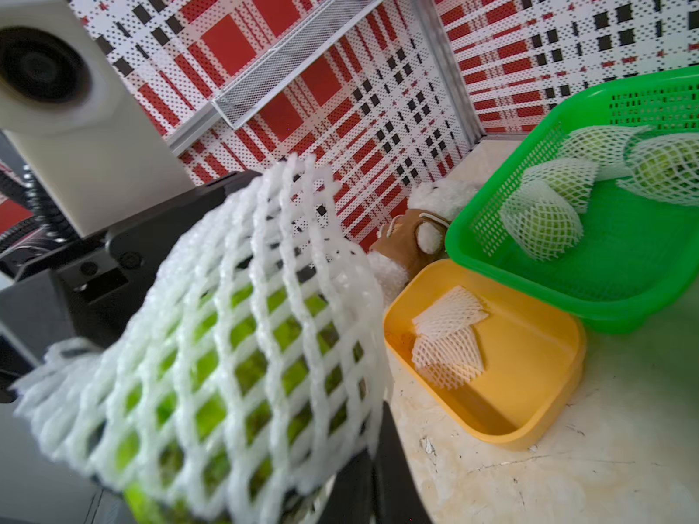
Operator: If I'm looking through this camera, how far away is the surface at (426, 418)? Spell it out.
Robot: three hundred eighty-six millimetres
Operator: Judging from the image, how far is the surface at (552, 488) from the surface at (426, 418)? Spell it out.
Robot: one hundred forty-seven millimetres
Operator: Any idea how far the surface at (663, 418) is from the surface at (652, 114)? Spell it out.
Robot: four hundred five millimetres
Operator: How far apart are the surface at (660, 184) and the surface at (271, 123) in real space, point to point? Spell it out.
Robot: six hundred forty-three millimetres
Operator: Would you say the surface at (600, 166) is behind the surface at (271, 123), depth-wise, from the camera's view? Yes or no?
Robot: no
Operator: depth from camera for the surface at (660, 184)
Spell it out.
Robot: three hundred thirty-seven millimetres
